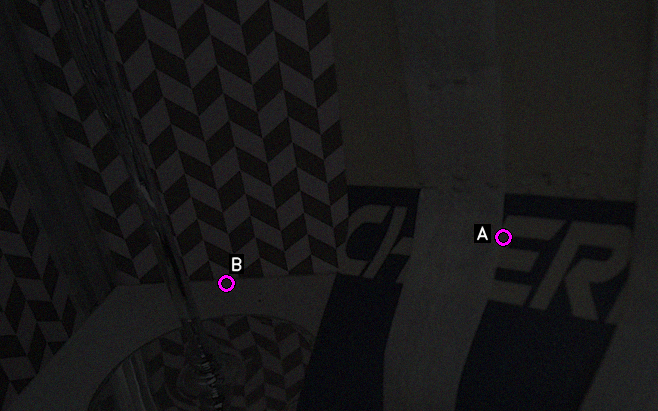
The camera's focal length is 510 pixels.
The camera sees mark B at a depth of 48 cm.
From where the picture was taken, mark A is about 12 cm away.
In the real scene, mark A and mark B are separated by 39 cm, point to point.
